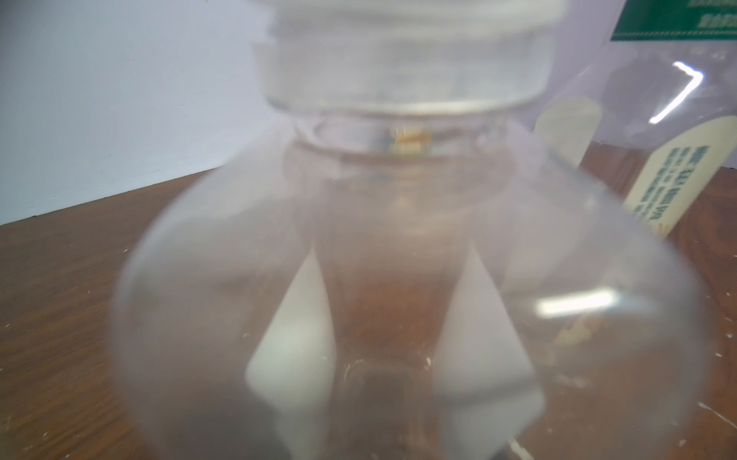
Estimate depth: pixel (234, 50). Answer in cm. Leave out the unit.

42.0

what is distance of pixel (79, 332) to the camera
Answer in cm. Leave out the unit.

18.4

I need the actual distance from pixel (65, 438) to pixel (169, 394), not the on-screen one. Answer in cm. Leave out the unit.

4.8

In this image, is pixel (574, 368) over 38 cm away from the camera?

Nope

